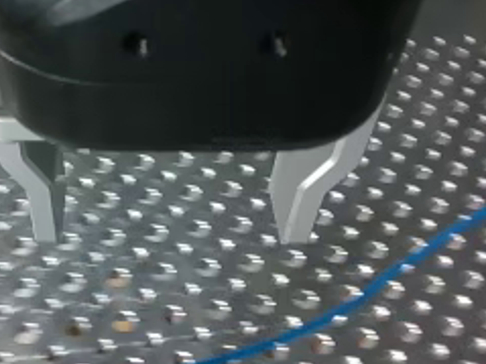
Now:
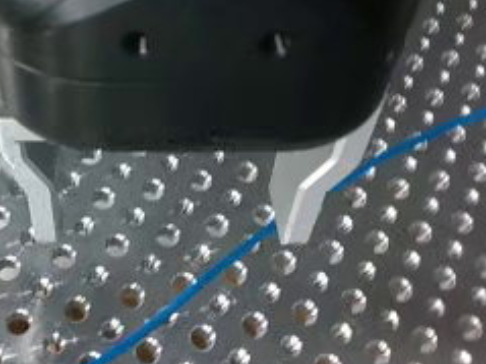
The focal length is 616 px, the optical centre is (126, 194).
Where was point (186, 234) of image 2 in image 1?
[353, 254]
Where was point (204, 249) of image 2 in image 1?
[368, 266]
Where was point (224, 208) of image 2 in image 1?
[384, 235]
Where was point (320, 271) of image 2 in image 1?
[467, 293]
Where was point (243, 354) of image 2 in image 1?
[405, 353]
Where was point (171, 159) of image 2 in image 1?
[338, 193]
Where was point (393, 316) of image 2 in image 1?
out of view
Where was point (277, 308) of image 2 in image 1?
[432, 319]
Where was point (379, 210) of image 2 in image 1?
out of view
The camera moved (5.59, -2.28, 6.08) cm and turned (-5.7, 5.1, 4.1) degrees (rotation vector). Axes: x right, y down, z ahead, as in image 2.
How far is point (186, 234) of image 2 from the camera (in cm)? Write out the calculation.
Match in image 1: (353, 254)
Lens distortion: small
With the camera's turn undone = (353, 254) rotated by (5.7, -5.1, -4.1) degrees = (293, 178)
Shift in x = 293 - 186 = 107 px
Pixels from centre = 293 - 126 = 167 px
Depth = (focal length · move right - pixels from centre · move ahead) / shift = (616 · 5.59 - 167 · 6.08) / 107 = (3443.44 - 1015.36) / 107 = 2428.08 / 107 = 22.7 cm
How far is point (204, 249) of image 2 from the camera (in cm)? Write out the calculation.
Match in image 1: (368, 266)
Lens distortion: small
With the camera's turn undone = (368, 266) rotated by (5.7, -5.1, -4.1) degrees = (308, 188)
Shift in x = 308 - 204 = 104 px
Pixels from centre = 308 - 126 = 182 px
Depth = (focal length · move right - pixels from centre · move ahead) / shift = (616 · 5.59 - 182 · 6.08) / 104 = (3443.44 - 1106.56) / 104 = 2336.88 / 104 = 22.5 cm
